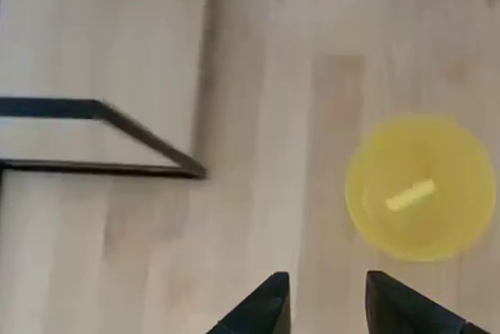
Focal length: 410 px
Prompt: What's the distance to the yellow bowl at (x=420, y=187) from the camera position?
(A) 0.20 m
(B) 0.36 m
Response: B

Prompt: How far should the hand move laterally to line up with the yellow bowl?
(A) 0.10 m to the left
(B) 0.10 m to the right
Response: B

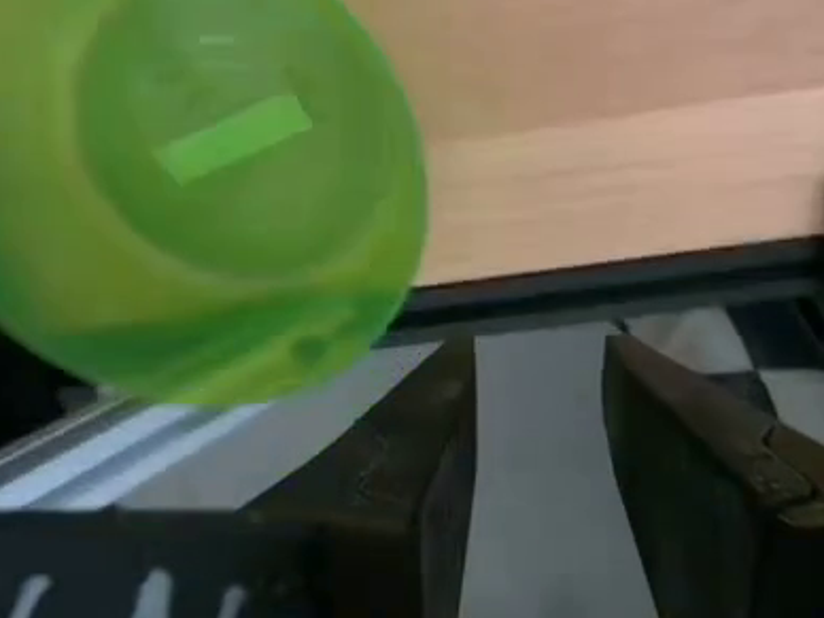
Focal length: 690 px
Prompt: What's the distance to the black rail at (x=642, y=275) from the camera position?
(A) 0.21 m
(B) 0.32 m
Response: A

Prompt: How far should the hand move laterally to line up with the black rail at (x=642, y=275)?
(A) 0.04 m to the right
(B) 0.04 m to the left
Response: A

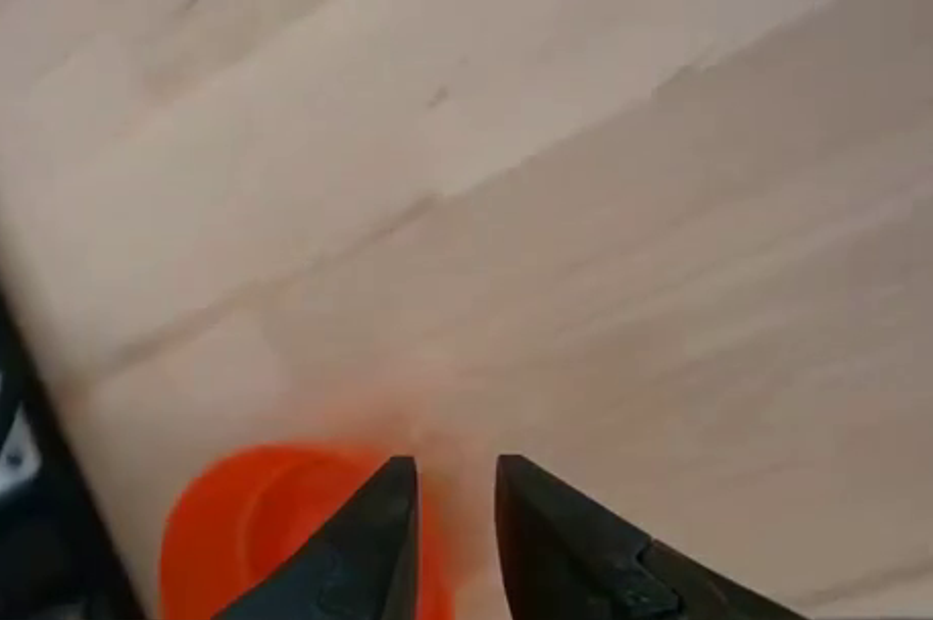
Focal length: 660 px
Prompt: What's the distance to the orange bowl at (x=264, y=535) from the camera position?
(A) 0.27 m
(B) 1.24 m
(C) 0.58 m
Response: A

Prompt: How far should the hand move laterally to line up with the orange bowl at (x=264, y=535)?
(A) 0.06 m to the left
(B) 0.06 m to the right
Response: A

